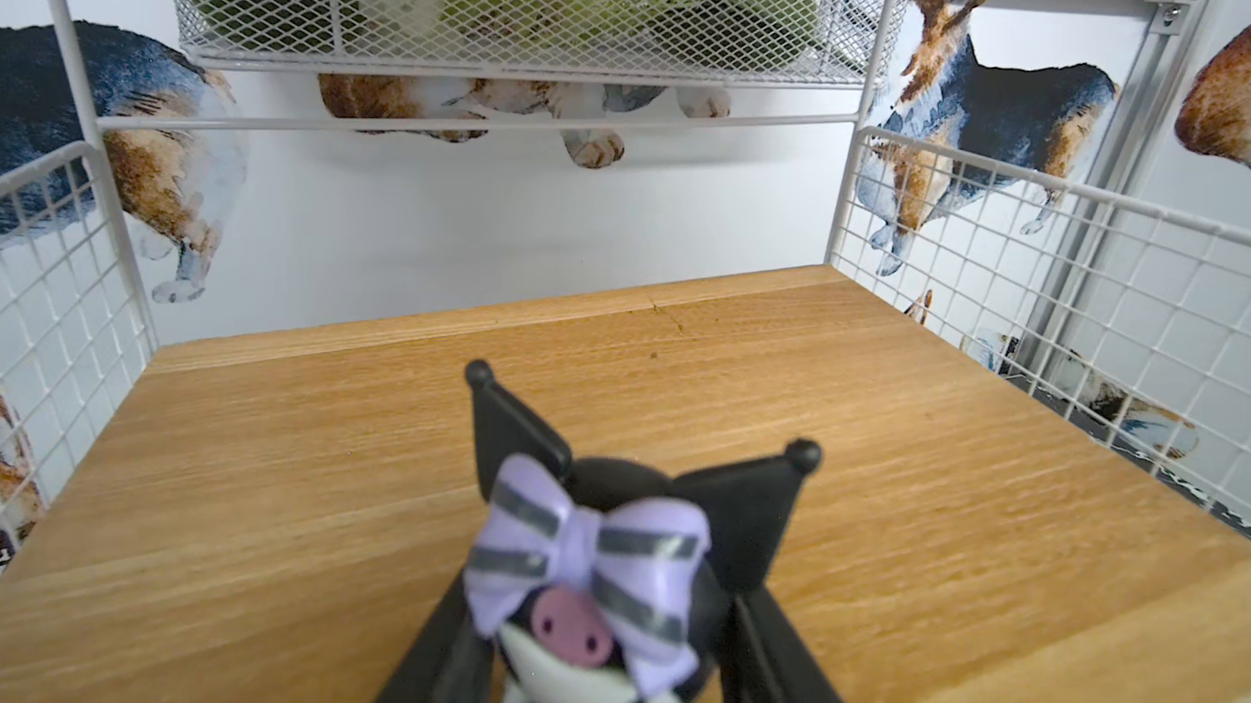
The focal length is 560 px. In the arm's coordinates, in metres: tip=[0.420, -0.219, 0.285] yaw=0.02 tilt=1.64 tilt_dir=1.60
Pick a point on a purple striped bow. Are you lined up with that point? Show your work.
Purple striped bow: pixel (569, 544)
Going straight down, the gripper lands at: (598, 691)
Offset right in the picture ≈ -0.007 m
Offset up in the picture ≈ -0.022 m, ignoring height (the point only appears above the landing spot because of the viewpoint)
Picture right, in the arm's axes = (cos(yaw), sin(yaw)) = (cos(0.02), sin(0.02)) = (1.000, 0.020)
Picture up, in the arm's axes = (-sin(yaw), cos(yaw)) = (-0.020, 1.000)
Move = offset right × picture right + offset up × picture up = -0.007 × (1.000, 0.020) + (-0.022) × (-0.020, 1.000) = (-0.007, -0.022) m
Goal = tip + move = (0.420, -0.219) + (-0.007, -0.022) = (0.413, -0.241) m
Length of the move = √((-0.007)² + (-0.022)²) = 0.023 m
Lined up (within 0.02 m)? 0.023 ≥ 0.02, so no
